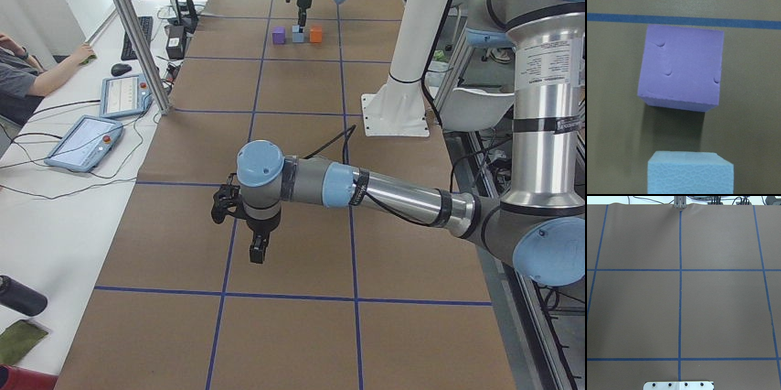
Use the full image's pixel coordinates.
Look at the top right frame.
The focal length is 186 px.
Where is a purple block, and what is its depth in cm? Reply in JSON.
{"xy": [680, 66], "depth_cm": 14.3}
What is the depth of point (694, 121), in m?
0.196
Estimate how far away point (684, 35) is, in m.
0.147
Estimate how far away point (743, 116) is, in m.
0.193
